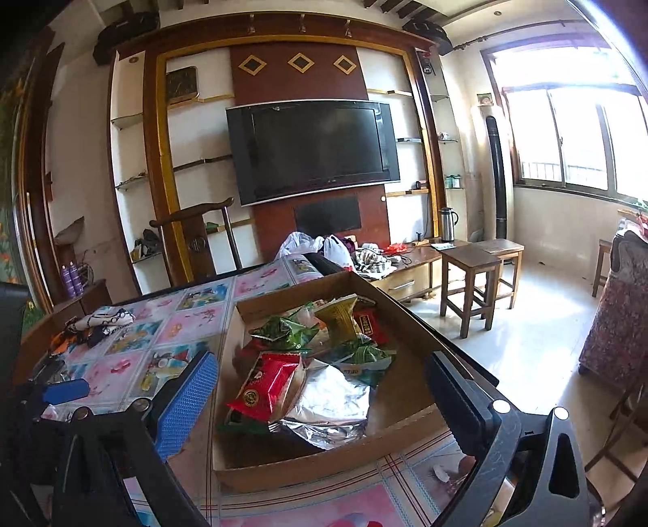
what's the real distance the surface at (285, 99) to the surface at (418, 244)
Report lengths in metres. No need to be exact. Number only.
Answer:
1.6
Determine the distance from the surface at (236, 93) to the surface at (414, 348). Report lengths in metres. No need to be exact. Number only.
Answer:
1.9
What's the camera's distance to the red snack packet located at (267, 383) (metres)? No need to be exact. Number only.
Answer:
0.2
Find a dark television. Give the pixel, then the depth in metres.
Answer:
(312, 150), 1.5 metres
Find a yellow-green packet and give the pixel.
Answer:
(338, 318)
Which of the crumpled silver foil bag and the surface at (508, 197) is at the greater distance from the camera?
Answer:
surface at (508, 197)
